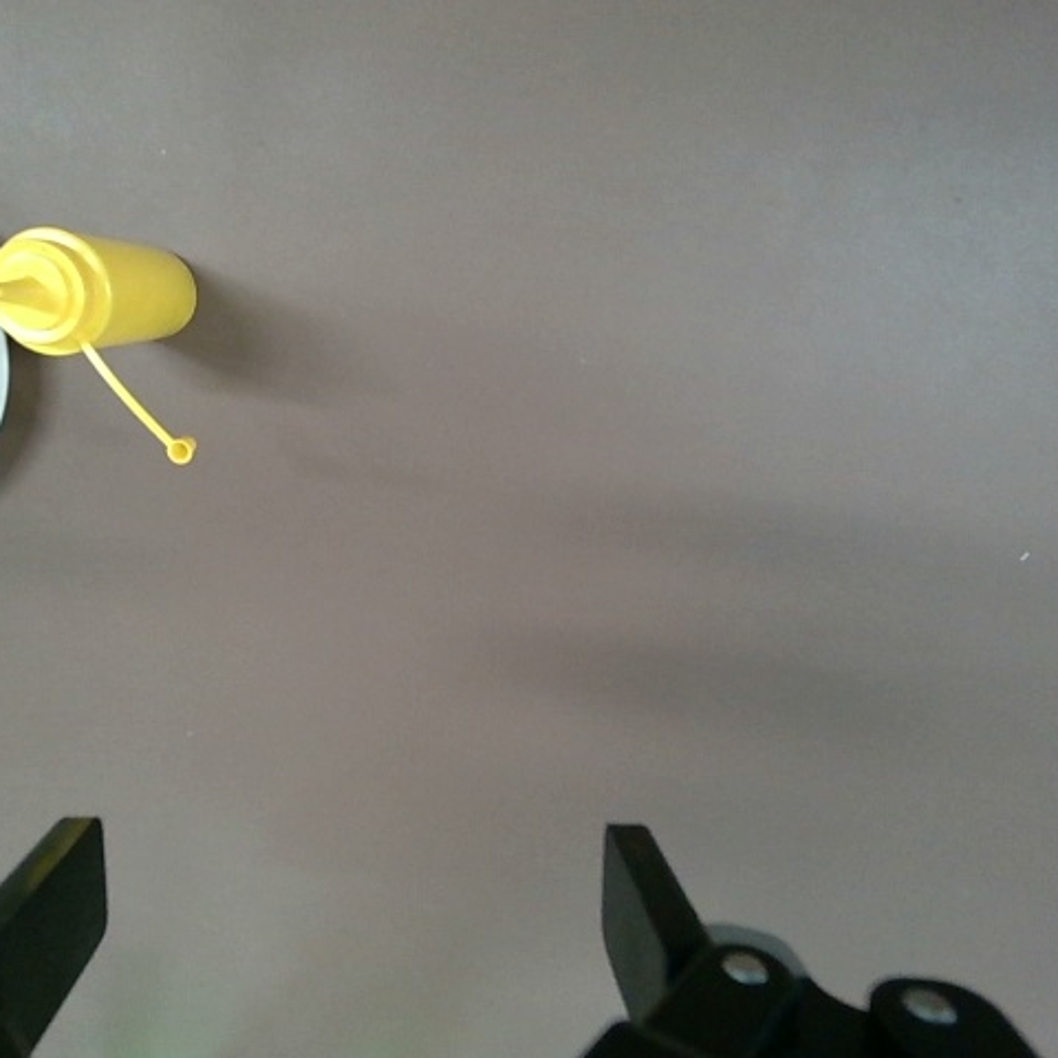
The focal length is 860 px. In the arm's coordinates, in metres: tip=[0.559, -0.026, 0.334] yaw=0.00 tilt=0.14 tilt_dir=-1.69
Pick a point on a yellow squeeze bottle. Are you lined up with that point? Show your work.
Yellow squeeze bottle: pixel (67, 292)
Where the gripper would land: (401, 491)
Offset right in the picture ≈ -0.119 m
Offset up in the picture ≈ 0.108 m
Picture right, in the arm's axes = (cos(yaw), sin(yaw)) = (cos(0.00), sin(0.00)) = (1.000, 0.000)
Picture up, in the arm's axes = (-sin(yaw), cos(yaw)) = (0.000, 1.000)
Move = offset right · picture right + offset up · picture up = -0.119 · (1.000, 0.000) + 0.108 · (0.000, 1.000) = (-0.119, 0.108) m
Target = tip + move = (0.559, -0.026) + (-0.119, 0.108) = (0.440, 0.082) m
Distance to move = √((-0.119)² + 0.108²) = 0.161 m
Lined up (within 0.02 m)? 0.161 ≥ 0.02, so no
